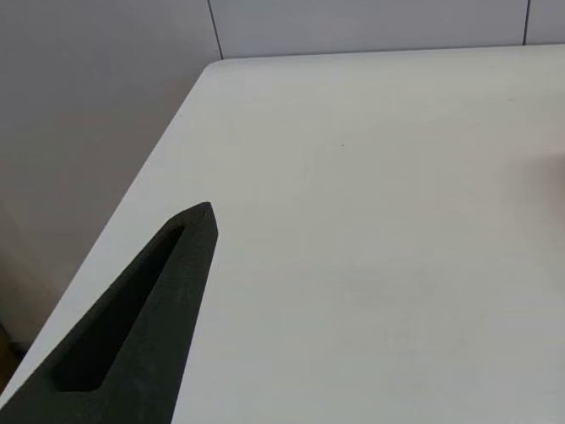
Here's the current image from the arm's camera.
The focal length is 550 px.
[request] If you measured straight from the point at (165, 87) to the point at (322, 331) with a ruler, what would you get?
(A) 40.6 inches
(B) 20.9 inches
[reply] B
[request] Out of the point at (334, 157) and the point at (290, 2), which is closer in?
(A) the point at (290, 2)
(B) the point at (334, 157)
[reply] B
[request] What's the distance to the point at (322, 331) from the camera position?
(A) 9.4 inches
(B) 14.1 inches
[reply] B
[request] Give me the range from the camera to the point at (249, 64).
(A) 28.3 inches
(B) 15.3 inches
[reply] A
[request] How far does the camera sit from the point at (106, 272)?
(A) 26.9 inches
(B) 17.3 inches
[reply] B
